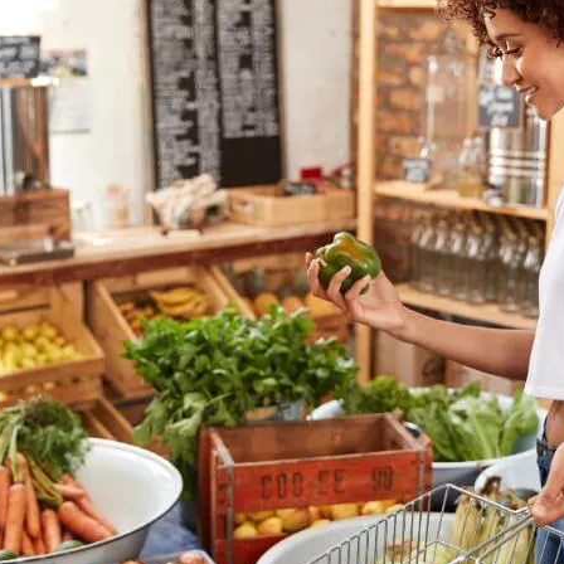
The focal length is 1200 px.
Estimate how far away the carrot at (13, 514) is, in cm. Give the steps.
Edges: (20, 483), (11, 553)
Physical span: about 12.2 cm
Span in the image = sqrt((20 - 11)^2 + (553 - 483)^2) = 71 px
Distance = focal length * physical span / span in the image = 1200 * 12.2 / 71 = 206.2 cm
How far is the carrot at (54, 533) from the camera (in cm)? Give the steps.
Edges: (48, 508), (55, 551)
Physical span: about 7.6 cm
Span in the image = sqrt((55 - 48)^2 + (551 - 508)^2) = 44 px
Distance = focal length * physical span / span in the image = 1200 * 7.6 / 44 = 207.3 cm
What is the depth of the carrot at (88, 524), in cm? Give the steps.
Edges: (60, 505), (107, 538)
Physical span: about 10.2 cm
Span in the image = sqrt((107 - 60)^2 + (538 - 505)^2) = 57 px
Distance = focal length * physical span / span in the image = 1200 * 10.2 / 57 = 214.7 cm
